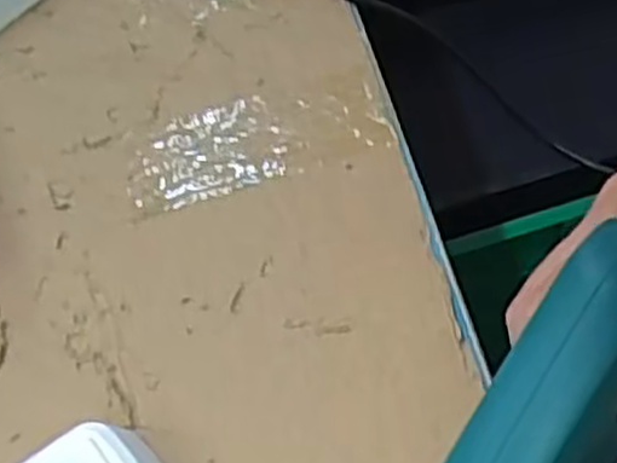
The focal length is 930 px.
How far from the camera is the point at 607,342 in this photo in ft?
0.620

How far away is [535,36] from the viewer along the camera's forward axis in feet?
3.540

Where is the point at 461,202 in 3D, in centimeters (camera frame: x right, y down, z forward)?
(13.8, -2.6, 83.3)

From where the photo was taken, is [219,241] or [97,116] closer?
[219,241]

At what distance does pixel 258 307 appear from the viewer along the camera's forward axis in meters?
0.360

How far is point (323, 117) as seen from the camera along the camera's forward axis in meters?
0.398

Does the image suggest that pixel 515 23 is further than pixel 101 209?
Yes

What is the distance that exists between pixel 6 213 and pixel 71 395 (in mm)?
90

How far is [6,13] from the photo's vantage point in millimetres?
457

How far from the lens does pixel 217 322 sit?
14.25 inches

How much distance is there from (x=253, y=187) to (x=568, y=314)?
0.209 m

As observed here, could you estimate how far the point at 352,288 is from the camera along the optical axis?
13.89 inches

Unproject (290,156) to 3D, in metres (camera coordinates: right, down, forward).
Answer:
(-0.006, -0.031, 0.390)

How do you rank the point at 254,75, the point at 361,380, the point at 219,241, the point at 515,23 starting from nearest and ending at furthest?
the point at 361,380, the point at 219,241, the point at 254,75, the point at 515,23

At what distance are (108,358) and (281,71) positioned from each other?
0.141 m

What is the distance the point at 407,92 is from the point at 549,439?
0.634 m

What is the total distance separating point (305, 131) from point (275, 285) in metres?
0.072

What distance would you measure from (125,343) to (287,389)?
0.216 ft

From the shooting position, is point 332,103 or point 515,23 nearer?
point 332,103

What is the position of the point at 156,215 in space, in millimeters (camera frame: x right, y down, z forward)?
(-59, -6, 390)

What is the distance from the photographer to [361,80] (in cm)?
40.4

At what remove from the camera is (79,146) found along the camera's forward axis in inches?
16.40

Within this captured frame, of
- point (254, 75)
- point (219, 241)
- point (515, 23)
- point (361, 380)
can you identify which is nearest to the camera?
point (361, 380)
